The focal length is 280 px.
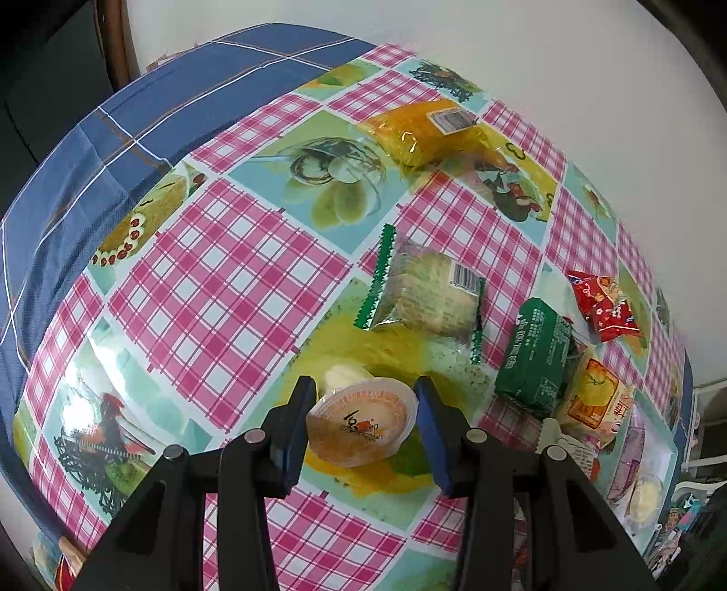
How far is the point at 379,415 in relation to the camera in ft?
0.332

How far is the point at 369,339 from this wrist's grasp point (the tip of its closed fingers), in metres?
0.034

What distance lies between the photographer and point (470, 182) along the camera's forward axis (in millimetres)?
211

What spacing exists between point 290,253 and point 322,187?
57 millimetres

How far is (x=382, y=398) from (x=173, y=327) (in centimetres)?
12.4

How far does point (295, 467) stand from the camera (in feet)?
0.248

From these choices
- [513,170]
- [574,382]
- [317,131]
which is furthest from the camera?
[513,170]

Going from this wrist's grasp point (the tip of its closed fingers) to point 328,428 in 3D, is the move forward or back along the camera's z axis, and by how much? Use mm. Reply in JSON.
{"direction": "back", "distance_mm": 32}

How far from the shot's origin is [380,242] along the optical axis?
16.2 centimetres

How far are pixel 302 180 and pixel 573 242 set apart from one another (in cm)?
26.2

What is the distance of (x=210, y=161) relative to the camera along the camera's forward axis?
0.556 ft

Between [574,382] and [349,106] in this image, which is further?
[349,106]

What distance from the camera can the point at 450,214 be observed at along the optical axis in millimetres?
198

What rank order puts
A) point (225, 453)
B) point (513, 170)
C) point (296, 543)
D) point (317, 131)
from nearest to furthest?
1. point (225, 453)
2. point (296, 543)
3. point (317, 131)
4. point (513, 170)

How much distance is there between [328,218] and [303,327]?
73mm

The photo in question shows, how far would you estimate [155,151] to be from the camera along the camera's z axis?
163 mm

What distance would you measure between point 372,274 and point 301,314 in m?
0.049

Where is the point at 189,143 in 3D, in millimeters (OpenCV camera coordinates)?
(-147, -143, 171)

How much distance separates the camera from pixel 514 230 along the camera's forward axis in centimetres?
20.7

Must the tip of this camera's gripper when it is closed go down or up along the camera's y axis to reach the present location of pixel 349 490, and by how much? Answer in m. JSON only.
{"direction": "down", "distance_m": 0.063}

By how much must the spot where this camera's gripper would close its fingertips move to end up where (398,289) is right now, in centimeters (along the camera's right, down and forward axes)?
(2.0, -4.7, 1.6)

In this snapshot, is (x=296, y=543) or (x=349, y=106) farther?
(x=349, y=106)

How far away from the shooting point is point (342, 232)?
17.3 cm

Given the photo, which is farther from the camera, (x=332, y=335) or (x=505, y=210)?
(x=505, y=210)

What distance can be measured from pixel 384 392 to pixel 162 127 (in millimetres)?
299

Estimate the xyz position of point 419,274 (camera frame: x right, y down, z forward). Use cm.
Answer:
(3.1, -2.1, 15.1)

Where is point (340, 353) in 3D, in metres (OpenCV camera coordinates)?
(-0.012, 0.023, 0.153)
